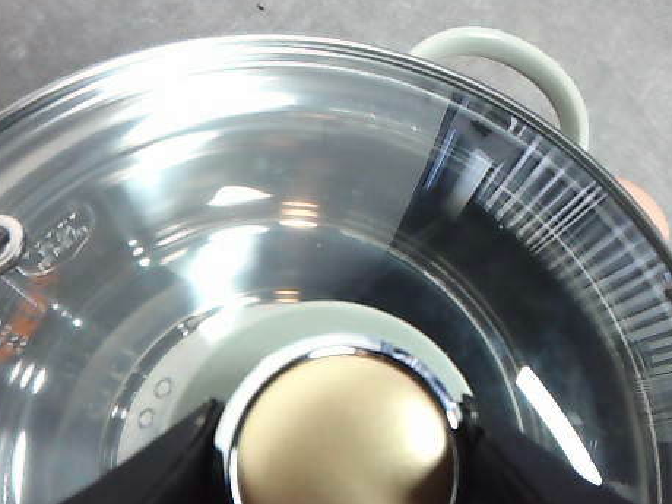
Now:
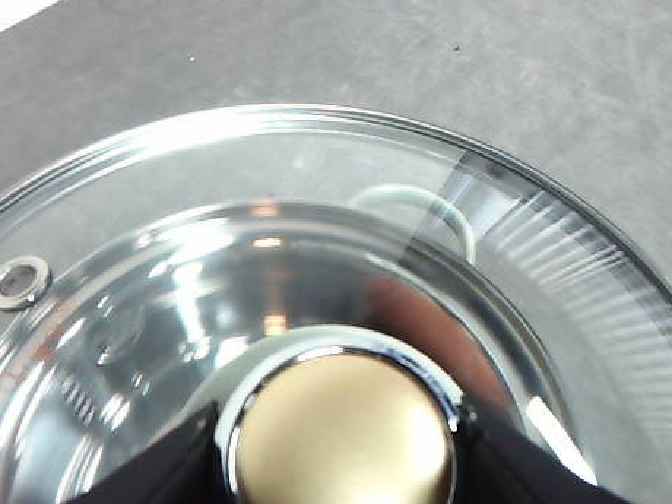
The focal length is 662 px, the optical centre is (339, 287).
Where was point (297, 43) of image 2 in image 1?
out of view
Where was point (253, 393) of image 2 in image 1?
moved
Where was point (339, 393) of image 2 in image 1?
moved
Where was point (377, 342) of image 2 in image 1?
moved
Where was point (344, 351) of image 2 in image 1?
moved
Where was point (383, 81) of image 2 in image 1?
out of view
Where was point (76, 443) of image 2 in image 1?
out of view
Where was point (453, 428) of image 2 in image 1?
moved
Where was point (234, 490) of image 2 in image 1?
moved
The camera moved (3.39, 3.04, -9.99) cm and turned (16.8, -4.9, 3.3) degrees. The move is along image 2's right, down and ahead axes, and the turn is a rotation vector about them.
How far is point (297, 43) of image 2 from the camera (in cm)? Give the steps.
Same point in image 1: out of view, so can't triangulate
Estimated depth ≈ 56.7 cm
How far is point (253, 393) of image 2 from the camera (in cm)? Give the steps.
Same point in image 1: it moved, so can't triangulate
Estimated depth ≈ 11.2 cm
